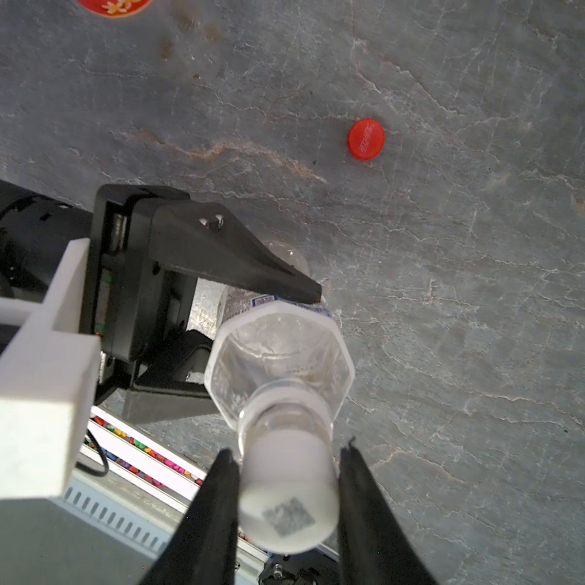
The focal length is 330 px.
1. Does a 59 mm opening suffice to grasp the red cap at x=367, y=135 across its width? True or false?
True
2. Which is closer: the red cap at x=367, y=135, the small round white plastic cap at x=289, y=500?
The small round white plastic cap
